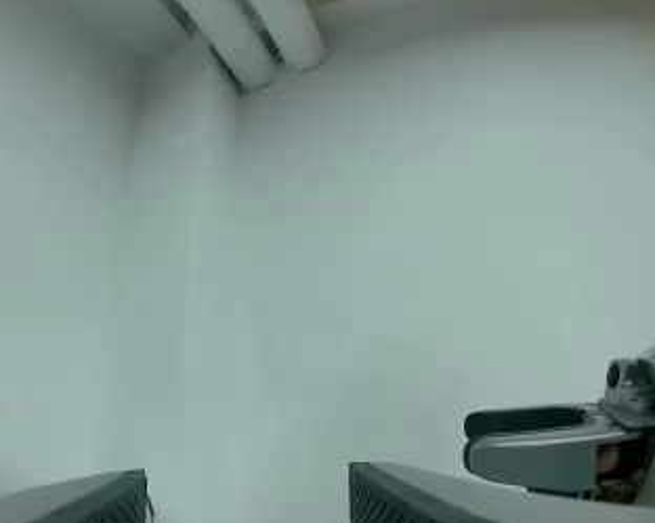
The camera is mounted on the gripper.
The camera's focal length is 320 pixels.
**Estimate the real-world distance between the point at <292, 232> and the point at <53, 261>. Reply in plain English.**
71.2 centimeters

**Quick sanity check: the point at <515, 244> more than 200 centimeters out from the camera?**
Nope

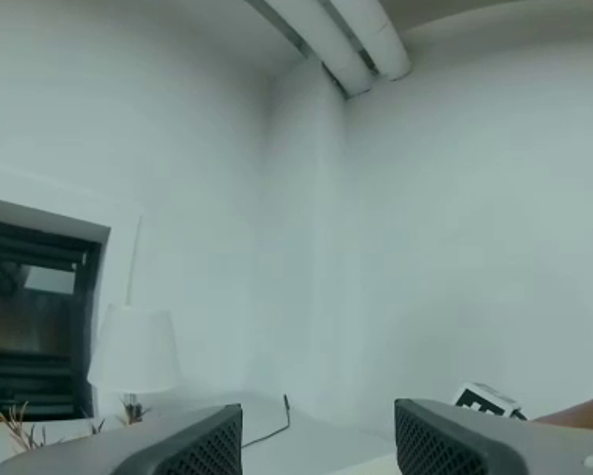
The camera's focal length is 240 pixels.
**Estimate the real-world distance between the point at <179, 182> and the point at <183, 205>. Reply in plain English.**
9.4 centimeters

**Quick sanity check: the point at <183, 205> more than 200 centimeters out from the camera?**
Nope

